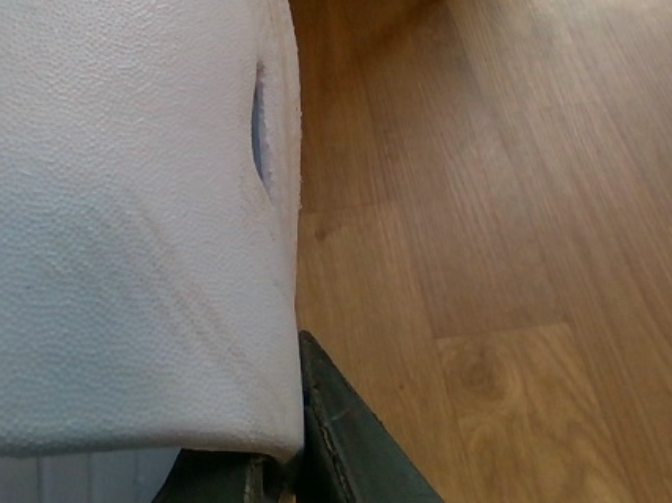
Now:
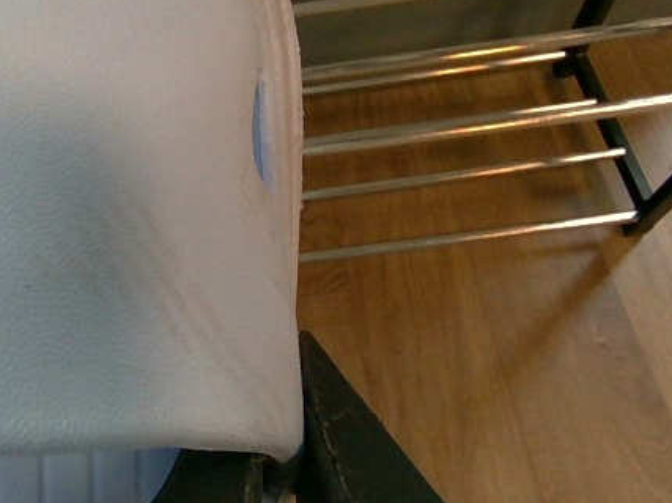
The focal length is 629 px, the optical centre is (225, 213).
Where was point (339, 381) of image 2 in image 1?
on the gripper
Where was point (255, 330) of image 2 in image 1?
moved
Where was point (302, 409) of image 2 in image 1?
on the gripper
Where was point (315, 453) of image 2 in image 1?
on the gripper
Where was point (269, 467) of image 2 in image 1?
on the gripper
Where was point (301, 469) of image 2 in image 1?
on the gripper
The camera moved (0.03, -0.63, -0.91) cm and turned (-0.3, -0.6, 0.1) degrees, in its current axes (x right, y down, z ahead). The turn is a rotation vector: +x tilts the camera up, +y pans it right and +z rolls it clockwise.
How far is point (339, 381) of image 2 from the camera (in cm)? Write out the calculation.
Match in image 1: it moves with the camera, so can't triangulate
Estimated depth ≈ 8.1 cm
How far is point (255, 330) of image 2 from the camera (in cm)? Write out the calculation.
Match in image 1: it moved, so can't triangulate
Estimated depth ≈ 7.3 cm
